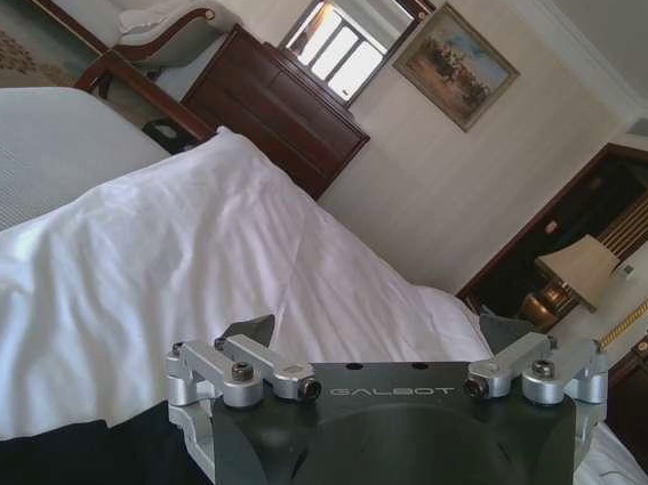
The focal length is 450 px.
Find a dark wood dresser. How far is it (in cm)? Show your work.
Position in the image: (252, 91)
Edges: (210, 63), (348, 162)
Size in the image = sqrt((348 - 210)**2 + (162 - 63)**2) = 170 px
Actual size ~ 114.4 cm
Depth = focal length * actual size / size in the image = 450 * 114.4 / 170 = 302.8 cm
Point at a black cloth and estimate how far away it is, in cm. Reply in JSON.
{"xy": [140, 453], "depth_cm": 44.4}
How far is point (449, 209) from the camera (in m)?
3.822
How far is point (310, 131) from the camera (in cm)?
315.3
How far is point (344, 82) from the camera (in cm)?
347.1
